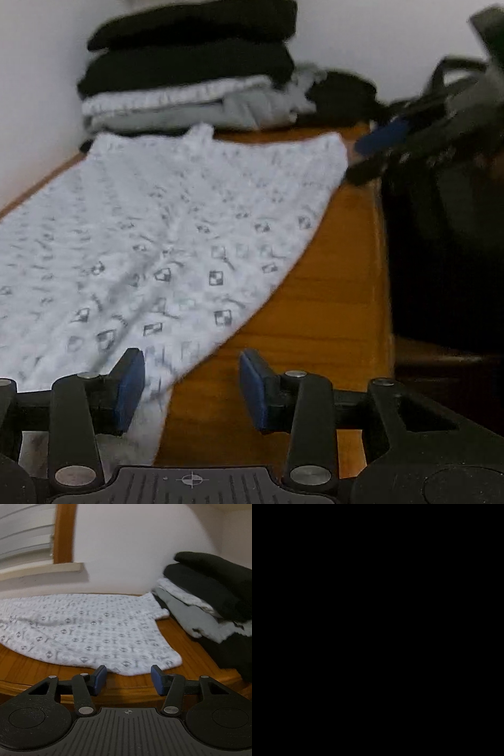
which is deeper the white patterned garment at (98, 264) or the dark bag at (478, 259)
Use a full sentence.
For the white patterned garment at (98, 264) versus the dark bag at (478, 259), the deeper object is the dark bag.
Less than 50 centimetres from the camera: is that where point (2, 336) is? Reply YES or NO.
YES
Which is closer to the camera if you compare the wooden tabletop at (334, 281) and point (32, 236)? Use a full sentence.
Depth-wise, of the wooden tabletop at (334, 281) and point (32, 236), the nearer is the wooden tabletop at (334, 281).
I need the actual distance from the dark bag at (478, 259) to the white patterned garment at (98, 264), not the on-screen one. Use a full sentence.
The segment joining the dark bag at (478, 259) and the white patterned garment at (98, 264) has a length of 46.6 centimetres.
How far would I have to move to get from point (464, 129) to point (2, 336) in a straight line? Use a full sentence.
A straight line from point (464, 129) to point (2, 336) would be 34.8 centimetres long.
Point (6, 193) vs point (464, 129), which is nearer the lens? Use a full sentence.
Weighing point (6, 193) against point (464, 129) for camera distance, the nearer is point (464, 129).
